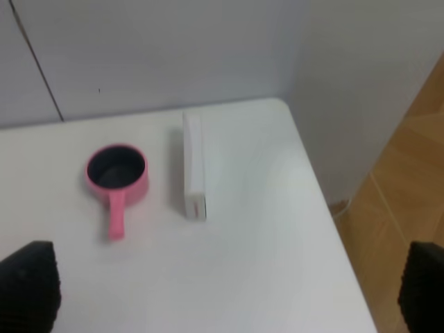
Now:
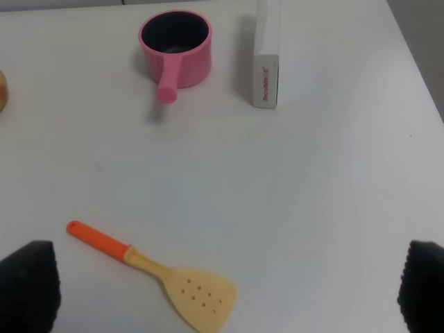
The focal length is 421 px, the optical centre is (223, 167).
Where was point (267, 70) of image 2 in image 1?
[196, 202]
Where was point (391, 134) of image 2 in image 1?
[296, 239]
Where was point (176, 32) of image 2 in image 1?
[116, 157]
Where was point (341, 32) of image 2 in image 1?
[254, 138]
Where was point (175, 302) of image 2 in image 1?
out of view
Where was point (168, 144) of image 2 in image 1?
[118, 267]
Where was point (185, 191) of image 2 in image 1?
[137, 312]
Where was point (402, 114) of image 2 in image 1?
[304, 218]
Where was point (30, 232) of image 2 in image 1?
out of view
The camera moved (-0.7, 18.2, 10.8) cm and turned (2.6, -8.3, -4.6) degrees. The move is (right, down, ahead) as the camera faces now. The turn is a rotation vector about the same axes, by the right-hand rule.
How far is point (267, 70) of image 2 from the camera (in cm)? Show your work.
Same point in image 1: (196, 202)
Lens distortion: small
Corrected for the turn = (196, 202) rotated by (-2.6, 8.3, 4.6) degrees = (254, 222)
Parallax in y = 222 - 70 = 152 px
Pixels from centre = 222 - 167 = 55 px
Depth = (focal length * move down - pixels from centre * move ahead) / parallax = (421 * 18.2 - 55 * 10.8) / 152 = (7662.2 - 594) / 152 = 7068.2 / 152 = 46.5 cm
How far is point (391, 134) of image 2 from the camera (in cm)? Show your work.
Same point in image 1: (296, 239)
Lens distortion: small
Corrected for the turn = (296, 239) rotated by (-2.6, 8.3, 4.6) degrees = (355, 270)
Parallax in y = 270 - 134 = 136 px
Pixels from centre = 270 - 167 = 103 px
Depth = (focal length * move down - pixels from centre * move ahead) / parallax = (421 * 18.2 - 103 * 10.8) / 136 = (7662.2 - 1112.4) / 136 = 6549.8 / 136 = 48.2 cm
